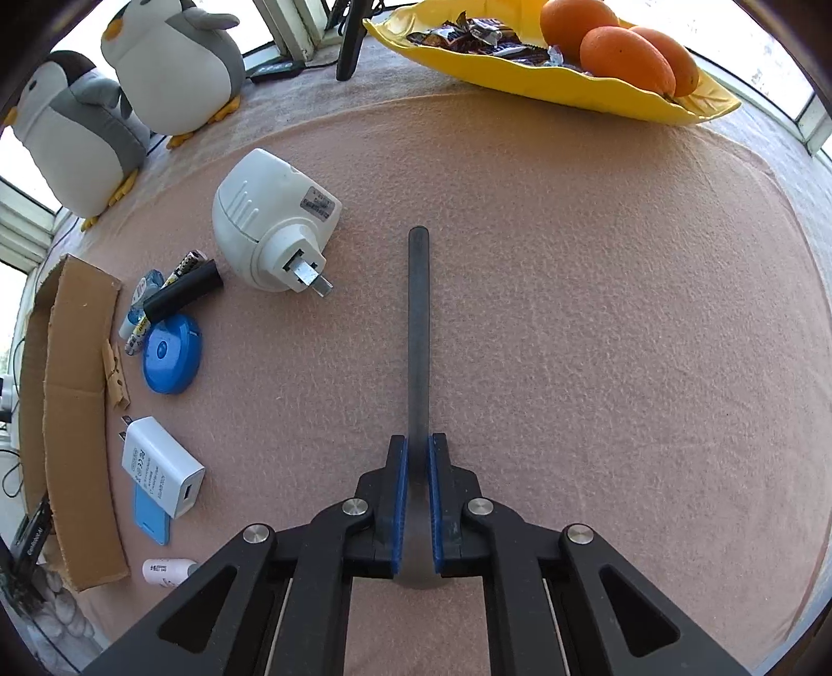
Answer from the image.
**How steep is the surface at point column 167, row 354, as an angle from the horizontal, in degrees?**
2

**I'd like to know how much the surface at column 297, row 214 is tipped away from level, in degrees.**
81

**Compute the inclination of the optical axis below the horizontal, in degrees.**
73

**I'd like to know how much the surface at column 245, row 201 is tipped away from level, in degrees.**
13

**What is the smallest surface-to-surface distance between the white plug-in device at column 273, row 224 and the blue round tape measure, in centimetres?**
5.8

